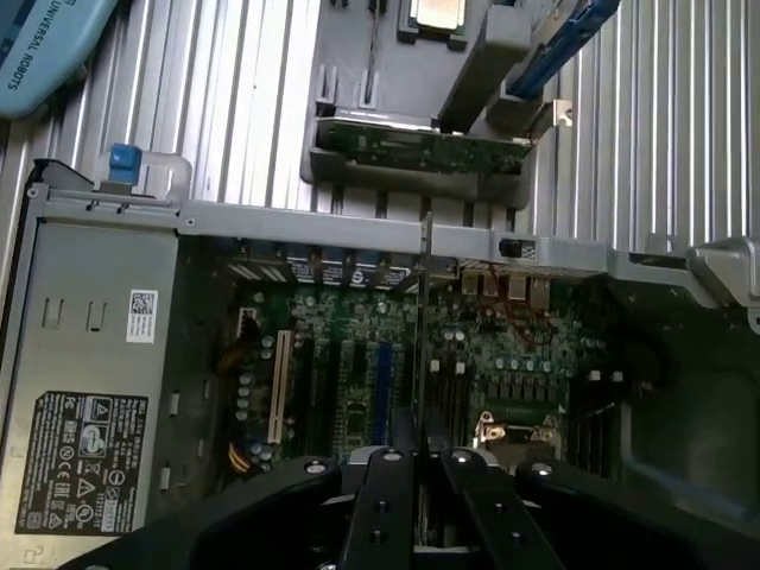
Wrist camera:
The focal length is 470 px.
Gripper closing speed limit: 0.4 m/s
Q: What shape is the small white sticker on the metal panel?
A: It is rectangular.
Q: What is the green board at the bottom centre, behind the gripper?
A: A computer motherboard
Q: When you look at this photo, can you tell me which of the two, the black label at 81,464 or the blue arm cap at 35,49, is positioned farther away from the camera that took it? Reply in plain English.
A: I'd go with the blue arm cap.
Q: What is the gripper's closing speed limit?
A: 0.4 m/s
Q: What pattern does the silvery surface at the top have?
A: It has long parallel ridges and grooves.
